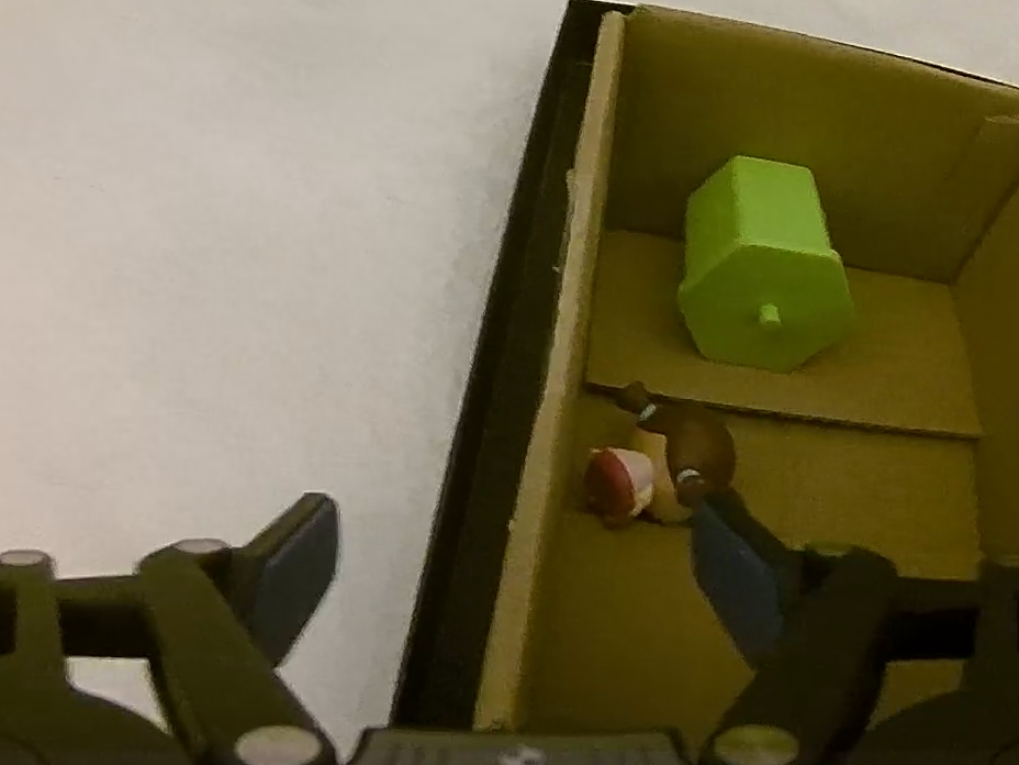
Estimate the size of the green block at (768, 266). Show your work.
True size ≈ 6.3 cm
Edge pixels: (759, 367), (779, 161)
Apparent size = √((779 − 759)² + (367 − 161)²) = 207 px
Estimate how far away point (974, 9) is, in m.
0.417
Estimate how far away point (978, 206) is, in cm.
23.9
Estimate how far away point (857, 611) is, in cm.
8.1
